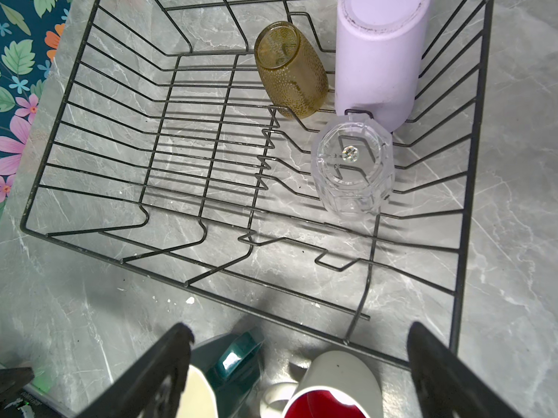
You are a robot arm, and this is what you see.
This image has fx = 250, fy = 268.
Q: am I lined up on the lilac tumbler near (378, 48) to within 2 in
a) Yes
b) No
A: b
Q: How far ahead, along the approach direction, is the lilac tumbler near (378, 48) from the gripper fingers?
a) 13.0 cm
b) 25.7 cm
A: a
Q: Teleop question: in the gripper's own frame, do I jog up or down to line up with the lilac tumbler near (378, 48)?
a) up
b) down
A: a
